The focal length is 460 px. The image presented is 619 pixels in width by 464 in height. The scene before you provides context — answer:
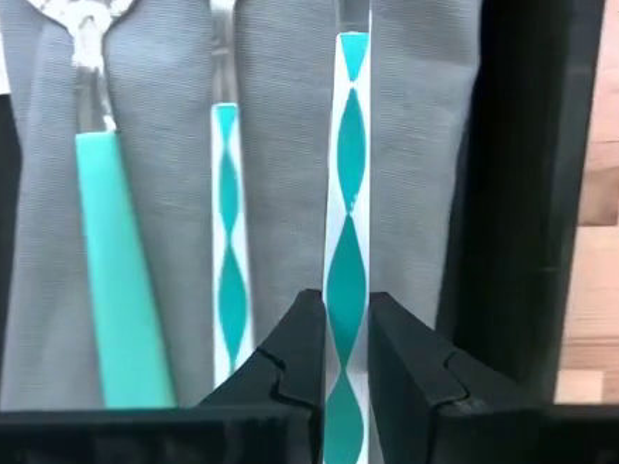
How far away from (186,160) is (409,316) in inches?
2.91

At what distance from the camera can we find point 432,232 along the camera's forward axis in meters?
0.121

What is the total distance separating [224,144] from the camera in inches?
4.78

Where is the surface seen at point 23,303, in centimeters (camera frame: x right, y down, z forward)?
(-8.4, 2.1, 13.5)

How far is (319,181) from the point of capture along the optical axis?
0.406 feet

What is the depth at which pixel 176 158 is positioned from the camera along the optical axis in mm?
126

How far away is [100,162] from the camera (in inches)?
4.91

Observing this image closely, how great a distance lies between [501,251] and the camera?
0.407 feet

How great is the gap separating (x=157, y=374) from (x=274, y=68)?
0.299 ft

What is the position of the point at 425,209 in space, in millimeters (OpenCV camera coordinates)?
(31, -6, 121)

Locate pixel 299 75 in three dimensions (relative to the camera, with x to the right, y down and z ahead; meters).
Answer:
(-0.003, -0.041, 0.120)

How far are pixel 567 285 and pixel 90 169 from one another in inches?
5.09

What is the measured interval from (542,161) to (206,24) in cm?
9.3

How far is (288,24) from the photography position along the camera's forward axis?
0.388 feet

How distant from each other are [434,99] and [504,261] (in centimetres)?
4.7

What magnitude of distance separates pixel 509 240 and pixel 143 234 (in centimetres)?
10.1

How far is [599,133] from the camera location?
12.7 centimetres

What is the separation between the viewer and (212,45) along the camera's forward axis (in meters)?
0.121
